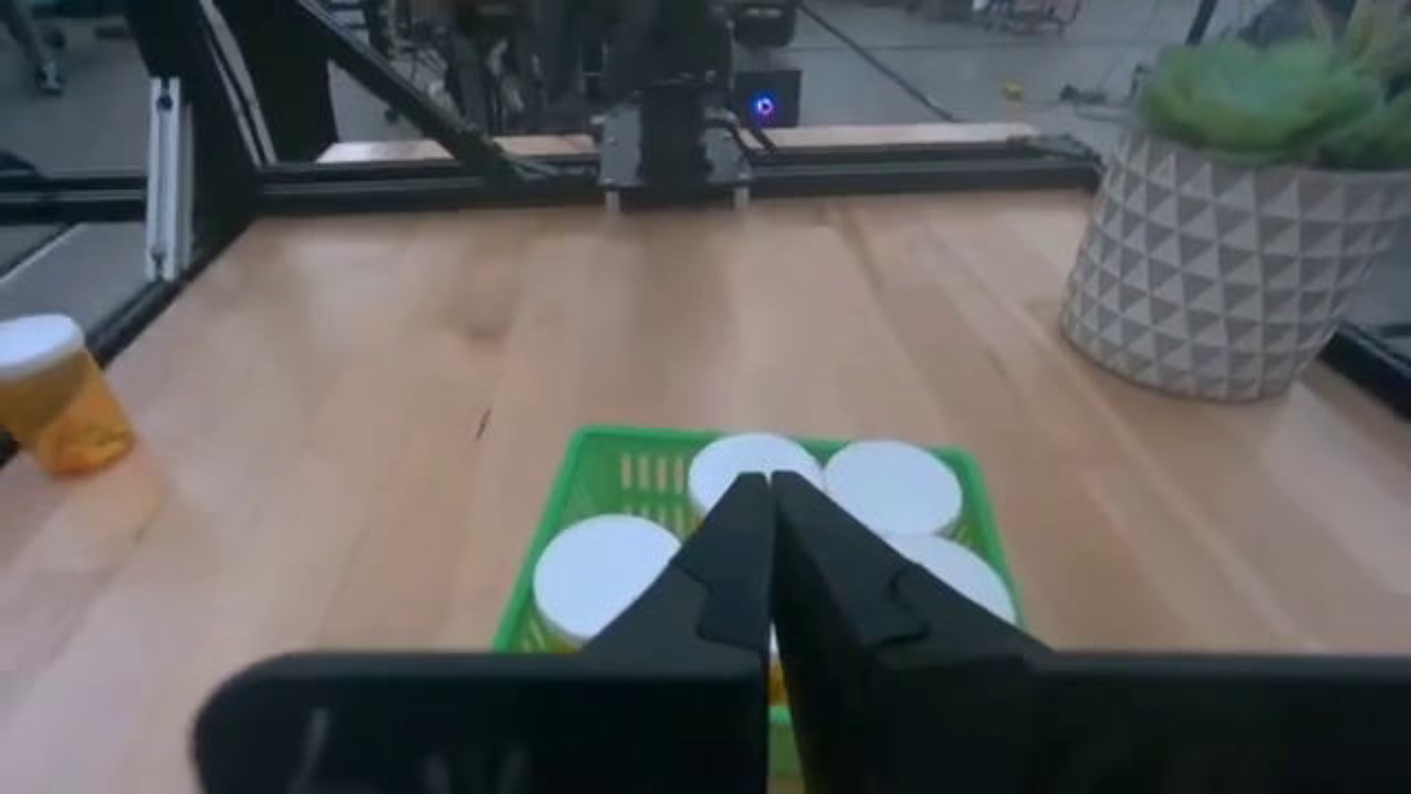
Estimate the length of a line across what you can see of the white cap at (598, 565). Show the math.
True size ≈ 4.3 cm
Edge pixels: (545, 618), (645, 519)
Size in the image = sqrt((645 - 545)^2 + (618 - 519)^2) = 141 px
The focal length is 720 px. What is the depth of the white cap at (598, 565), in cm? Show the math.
Distance = focal length * true size / size in the image = 720 * 4.3 / 141 = 22.0 cm
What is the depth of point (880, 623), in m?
0.062
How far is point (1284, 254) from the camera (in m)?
0.327
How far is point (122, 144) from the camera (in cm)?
265.1
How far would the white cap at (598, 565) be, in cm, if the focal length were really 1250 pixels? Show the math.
Distance = focal length * true size / size in the image = 1250 * 4.3 / 141 = 38.1 cm
